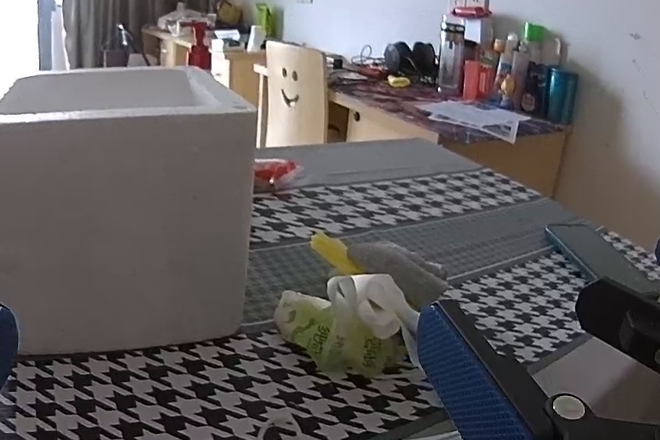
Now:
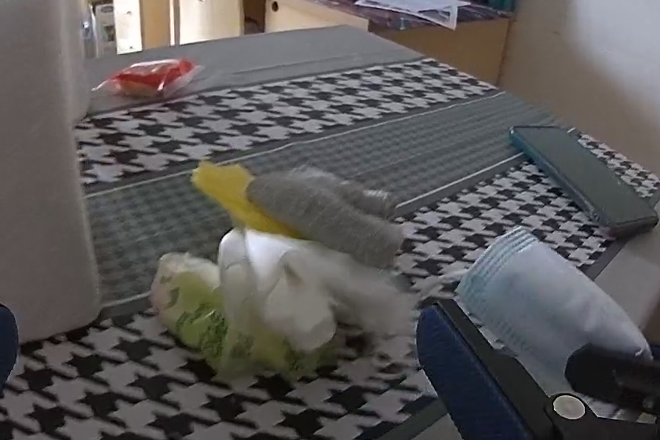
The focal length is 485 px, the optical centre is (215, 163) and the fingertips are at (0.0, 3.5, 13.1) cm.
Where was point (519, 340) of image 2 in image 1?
[525, 361]
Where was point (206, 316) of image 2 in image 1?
[313, 327]
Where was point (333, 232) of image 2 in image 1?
[403, 278]
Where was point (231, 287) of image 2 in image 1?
[337, 306]
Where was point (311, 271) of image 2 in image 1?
[387, 301]
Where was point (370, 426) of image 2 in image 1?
[421, 408]
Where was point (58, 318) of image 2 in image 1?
[209, 330]
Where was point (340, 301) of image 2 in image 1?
[405, 327]
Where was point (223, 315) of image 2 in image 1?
[326, 324]
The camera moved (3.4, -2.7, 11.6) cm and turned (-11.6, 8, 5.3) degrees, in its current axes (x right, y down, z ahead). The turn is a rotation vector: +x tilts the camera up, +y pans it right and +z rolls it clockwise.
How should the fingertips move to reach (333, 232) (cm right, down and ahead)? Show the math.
Match in image 1: (403, 278)
Lens distortion: too large to triangulate
Depth ≈ 21.0 cm
Right of the camera = (x - centre x) * depth / focal length = (333 - 215) * 21.0 / 485 = 5.1 cm
Down from the camera = (y - centre y) * depth / focal length = (232 - 163) * 21.0 / 485 = 3.0 cm
Offset = (right, down, depth) - fingertips = (5.1, 3.0, 21.0) - (0.0, 3.5, 13.1) = (5.1, -0.5, 7.9) cm
Between the fingers? no
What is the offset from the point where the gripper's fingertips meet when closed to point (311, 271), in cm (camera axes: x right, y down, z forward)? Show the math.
Match in image 1: (387, 301)
Lens distortion: too large to triangulate
Depth ≈ 16.4 cm
Right of the camera ≈ 3.3 cm
Down from the camera ≈ 3.8 cm
Offset = (right, down, depth) - fingertips = (3.3, 3.8, 16.4) - (0.0, 3.5, 13.1) = (3.3, 0.3, 3.3) cm
Between the fingers? no
